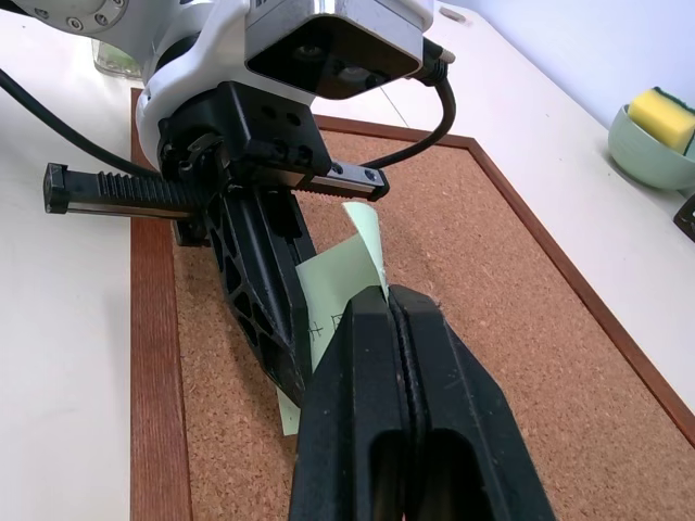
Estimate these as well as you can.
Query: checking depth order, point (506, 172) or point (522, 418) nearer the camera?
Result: point (522, 418)
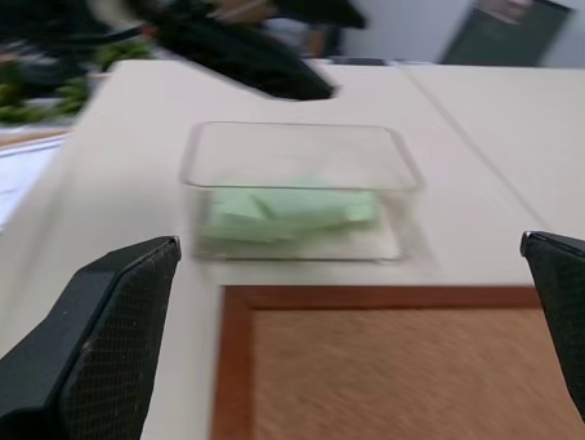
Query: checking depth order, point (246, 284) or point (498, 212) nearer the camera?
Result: point (246, 284)
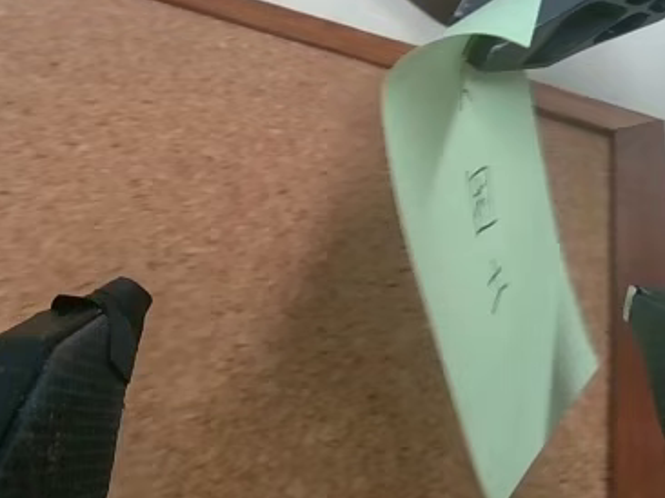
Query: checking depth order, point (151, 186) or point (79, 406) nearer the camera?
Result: point (79, 406)
